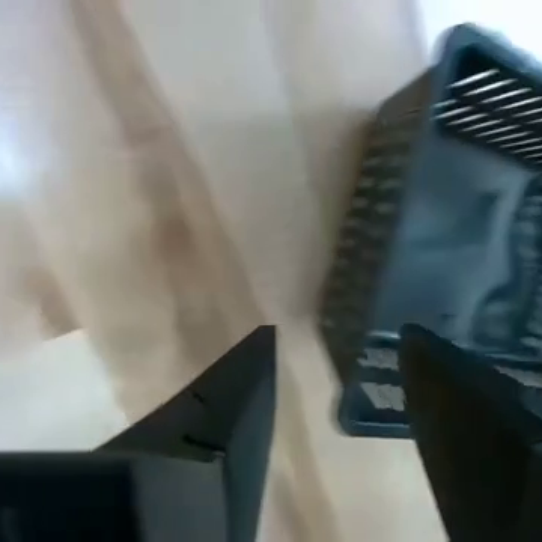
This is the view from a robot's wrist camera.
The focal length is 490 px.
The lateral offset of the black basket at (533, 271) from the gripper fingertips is 9 centimetres right.
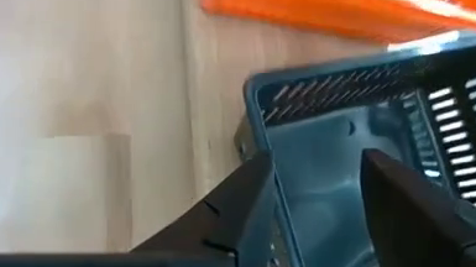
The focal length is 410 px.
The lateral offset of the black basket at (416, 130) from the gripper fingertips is 7 centimetres right.
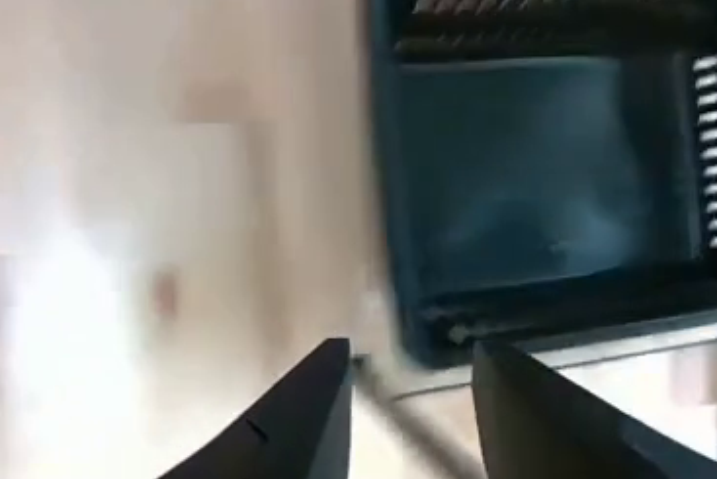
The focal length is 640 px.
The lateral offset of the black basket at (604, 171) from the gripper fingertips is 9 centimetres right.
